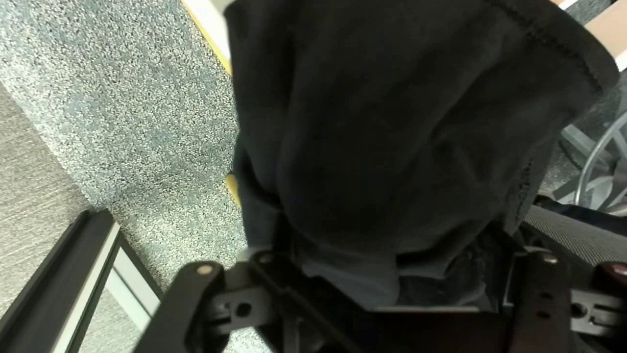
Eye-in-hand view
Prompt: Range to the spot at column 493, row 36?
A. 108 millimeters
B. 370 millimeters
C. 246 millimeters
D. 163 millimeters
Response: A

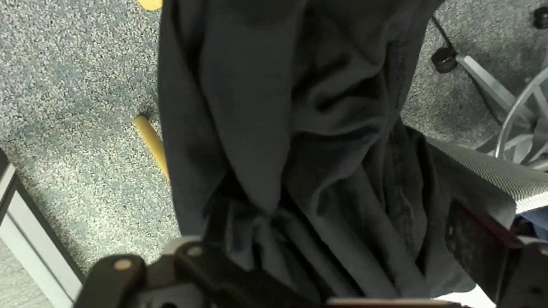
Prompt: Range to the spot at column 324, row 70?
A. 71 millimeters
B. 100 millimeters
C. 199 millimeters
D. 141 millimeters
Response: C

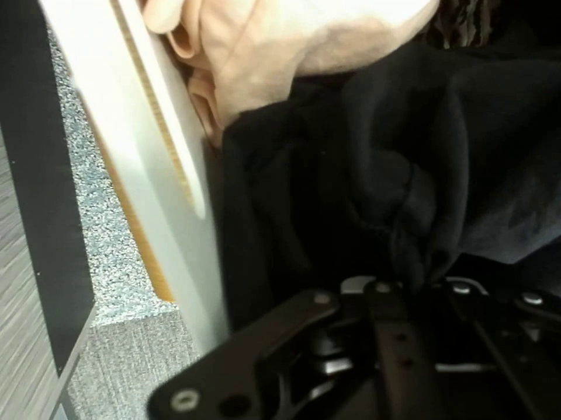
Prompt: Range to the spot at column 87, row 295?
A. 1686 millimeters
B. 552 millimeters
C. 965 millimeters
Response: C

